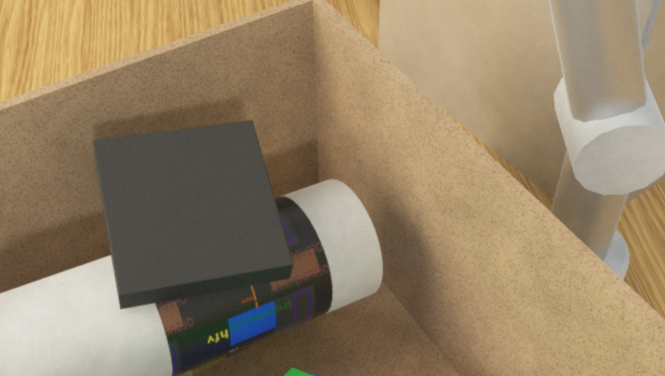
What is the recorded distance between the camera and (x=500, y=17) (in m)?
0.739

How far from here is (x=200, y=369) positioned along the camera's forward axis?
0.639 metres

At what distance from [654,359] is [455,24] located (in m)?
0.433

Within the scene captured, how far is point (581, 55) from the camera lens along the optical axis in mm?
540

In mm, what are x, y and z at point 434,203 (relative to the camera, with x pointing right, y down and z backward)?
(68, 10, -584)

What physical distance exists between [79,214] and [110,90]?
0.354 ft

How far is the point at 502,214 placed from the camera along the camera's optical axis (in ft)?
1.679

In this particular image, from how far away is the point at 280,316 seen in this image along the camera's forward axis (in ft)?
1.846

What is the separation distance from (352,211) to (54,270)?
242 mm

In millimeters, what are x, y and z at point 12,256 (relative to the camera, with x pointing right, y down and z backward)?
(-232, 50, -629)

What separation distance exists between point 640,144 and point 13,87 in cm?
63.7

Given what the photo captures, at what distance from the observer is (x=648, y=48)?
0.628 m

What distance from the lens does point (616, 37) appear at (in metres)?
0.526

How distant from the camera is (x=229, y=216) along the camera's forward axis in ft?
1.755

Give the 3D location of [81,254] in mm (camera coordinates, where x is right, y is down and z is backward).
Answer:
(-192, 51, -665)

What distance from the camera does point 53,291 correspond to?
1.687 ft

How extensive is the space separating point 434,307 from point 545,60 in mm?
228
